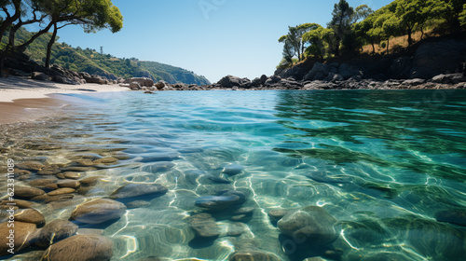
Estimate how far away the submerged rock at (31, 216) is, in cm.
173.1
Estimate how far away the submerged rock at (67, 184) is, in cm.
238.9
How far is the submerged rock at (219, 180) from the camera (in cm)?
267.6
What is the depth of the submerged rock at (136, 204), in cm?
209.6
